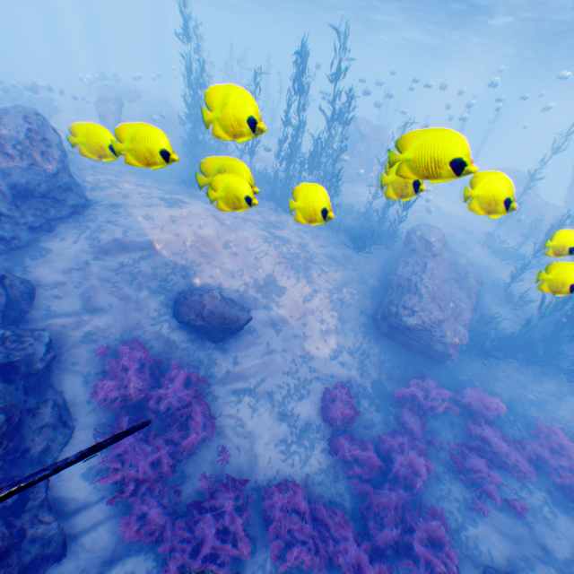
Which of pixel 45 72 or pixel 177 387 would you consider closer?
pixel 177 387

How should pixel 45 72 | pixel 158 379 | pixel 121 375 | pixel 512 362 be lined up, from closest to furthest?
1. pixel 121 375
2. pixel 158 379
3. pixel 512 362
4. pixel 45 72

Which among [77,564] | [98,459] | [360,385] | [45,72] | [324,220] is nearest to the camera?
[324,220]

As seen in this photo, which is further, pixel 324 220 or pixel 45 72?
pixel 45 72

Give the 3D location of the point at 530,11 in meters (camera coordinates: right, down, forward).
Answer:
(16.00, -18.12, 18.86)

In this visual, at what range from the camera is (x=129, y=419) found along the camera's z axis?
714cm

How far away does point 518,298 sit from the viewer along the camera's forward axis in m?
13.7

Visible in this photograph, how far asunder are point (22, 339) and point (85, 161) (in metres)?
9.63

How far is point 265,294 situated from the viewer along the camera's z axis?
10.8m

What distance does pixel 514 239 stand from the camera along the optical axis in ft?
69.3

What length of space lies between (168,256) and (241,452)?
6.68 metres

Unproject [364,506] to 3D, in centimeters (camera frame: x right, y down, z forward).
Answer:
(198, 561, 734)

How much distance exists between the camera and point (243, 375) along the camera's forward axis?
351 inches

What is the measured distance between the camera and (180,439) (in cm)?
707

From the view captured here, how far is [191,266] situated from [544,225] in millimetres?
23727

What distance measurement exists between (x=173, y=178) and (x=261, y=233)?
7786 mm

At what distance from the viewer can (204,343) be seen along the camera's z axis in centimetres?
919

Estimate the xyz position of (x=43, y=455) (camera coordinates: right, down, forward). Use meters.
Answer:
(-5.12, 3.54, 6.04)

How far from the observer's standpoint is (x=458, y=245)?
698 inches

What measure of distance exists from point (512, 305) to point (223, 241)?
1352 centimetres

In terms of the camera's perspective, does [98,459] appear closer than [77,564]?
No

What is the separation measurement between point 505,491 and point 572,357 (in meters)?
7.64

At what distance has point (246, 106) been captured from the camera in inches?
113
